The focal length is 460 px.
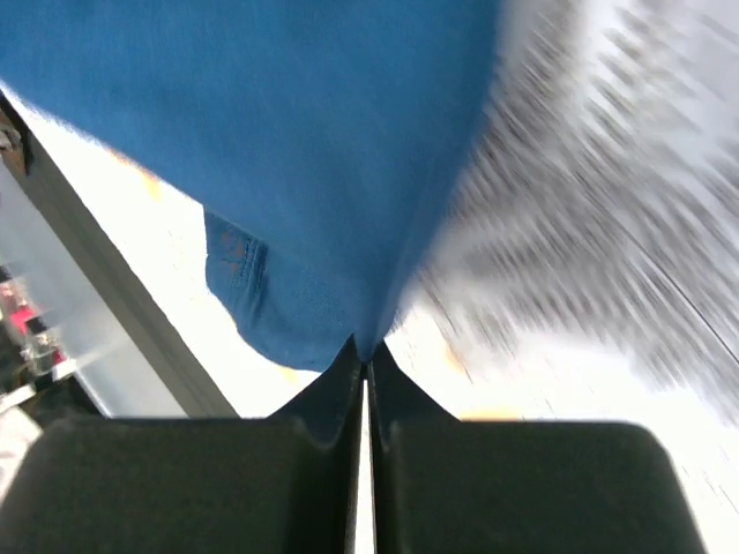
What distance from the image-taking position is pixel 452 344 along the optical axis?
0.624ft

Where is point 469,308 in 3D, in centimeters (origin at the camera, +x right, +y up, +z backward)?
(3.8, -1.0, -17.6)

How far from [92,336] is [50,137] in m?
0.29

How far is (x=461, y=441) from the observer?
3.3 centimetres

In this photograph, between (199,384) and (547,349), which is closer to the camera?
(547,349)

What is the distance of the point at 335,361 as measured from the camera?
0.11 m

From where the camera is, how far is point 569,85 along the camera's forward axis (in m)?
0.12

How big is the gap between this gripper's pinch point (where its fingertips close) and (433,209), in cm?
5.0

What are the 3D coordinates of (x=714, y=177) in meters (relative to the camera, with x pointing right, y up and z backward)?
(0.085, 0.026, -0.110)

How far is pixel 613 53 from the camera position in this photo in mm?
111

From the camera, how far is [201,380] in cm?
39.4

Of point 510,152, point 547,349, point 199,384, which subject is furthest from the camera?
point 199,384

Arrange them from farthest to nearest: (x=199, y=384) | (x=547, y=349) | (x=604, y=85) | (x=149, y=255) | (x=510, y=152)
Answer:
(x=199, y=384)
(x=149, y=255)
(x=547, y=349)
(x=510, y=152)
(x=604, y=85)

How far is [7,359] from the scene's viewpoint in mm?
922

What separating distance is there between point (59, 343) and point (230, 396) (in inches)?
21.01

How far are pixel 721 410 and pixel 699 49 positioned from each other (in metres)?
0.10

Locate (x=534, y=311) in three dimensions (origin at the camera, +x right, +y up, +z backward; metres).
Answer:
(0.057, -0.010, -0.158)

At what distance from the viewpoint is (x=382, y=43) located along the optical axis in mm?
132

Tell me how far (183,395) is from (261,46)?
0.39 m

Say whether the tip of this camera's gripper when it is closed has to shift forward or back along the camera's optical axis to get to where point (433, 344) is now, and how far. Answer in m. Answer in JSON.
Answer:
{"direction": "forward", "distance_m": 0.048}

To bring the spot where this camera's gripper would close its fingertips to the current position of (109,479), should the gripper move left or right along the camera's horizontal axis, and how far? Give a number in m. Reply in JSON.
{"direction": "left", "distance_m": 0.017}

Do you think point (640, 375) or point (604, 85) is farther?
point (640, 375)

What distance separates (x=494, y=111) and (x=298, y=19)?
6.6 centimetres

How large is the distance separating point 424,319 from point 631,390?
0.263 feet

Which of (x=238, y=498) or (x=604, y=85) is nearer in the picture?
(x=238, y=498)

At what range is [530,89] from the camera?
127 mm

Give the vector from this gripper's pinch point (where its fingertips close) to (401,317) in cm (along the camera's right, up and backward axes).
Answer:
(1.5, 0.3, -5.3)
